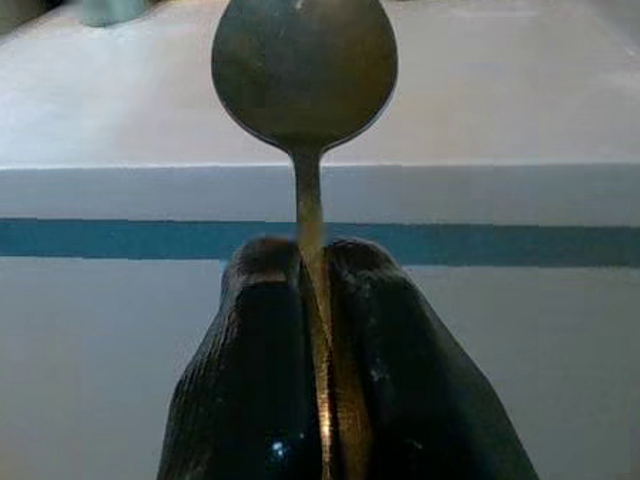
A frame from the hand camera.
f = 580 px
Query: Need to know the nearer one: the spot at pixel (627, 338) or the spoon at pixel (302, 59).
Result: The spoon at pixel (302, 59)
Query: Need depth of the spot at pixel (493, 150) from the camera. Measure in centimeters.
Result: 25.4 centimeters
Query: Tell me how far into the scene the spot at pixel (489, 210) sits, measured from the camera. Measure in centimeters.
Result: 24.7 centimeters
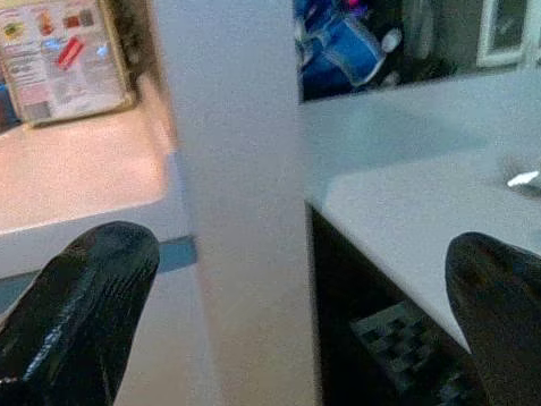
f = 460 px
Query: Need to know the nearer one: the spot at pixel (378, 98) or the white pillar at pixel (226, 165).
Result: The white pillar at pixel (226, 165)
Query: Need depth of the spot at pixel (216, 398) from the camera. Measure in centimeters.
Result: 42.6 centimeters
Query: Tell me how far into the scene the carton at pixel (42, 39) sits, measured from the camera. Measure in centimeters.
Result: 53.7 centimeters
